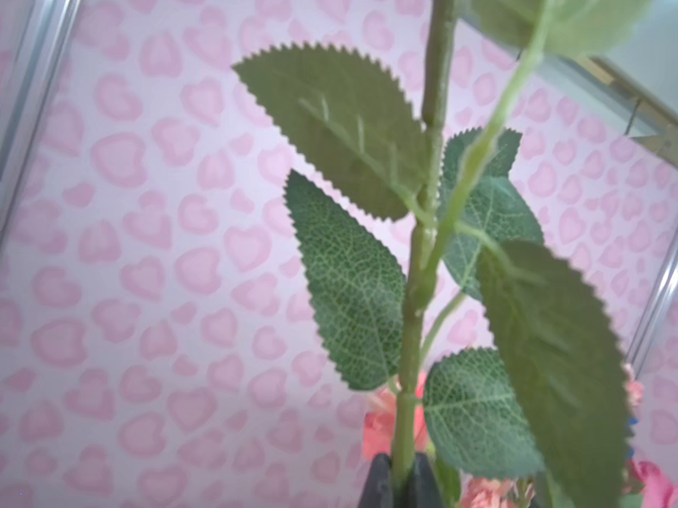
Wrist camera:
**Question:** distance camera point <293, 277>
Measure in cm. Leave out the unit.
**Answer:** 64.7

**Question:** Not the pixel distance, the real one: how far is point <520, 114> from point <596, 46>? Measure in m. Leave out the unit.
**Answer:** 0.735

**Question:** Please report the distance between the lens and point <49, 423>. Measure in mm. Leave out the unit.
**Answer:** 613

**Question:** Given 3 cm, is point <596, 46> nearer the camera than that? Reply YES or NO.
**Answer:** NO

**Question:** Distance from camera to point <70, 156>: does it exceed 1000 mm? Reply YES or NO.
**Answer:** NO

